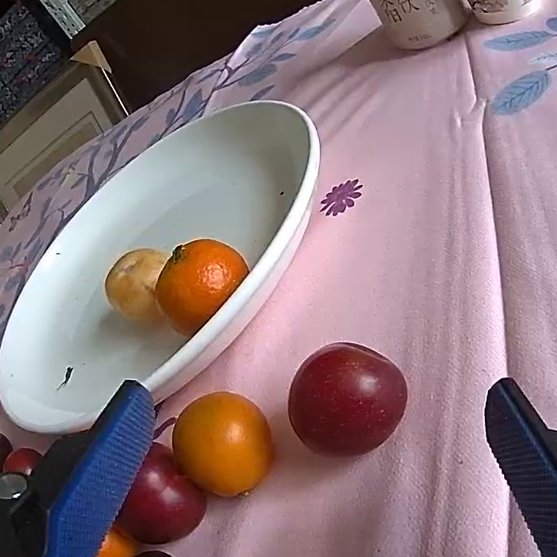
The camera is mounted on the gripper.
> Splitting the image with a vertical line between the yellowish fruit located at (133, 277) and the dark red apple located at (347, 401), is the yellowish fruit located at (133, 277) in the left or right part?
Left
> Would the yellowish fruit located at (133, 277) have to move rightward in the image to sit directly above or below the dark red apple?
Yes
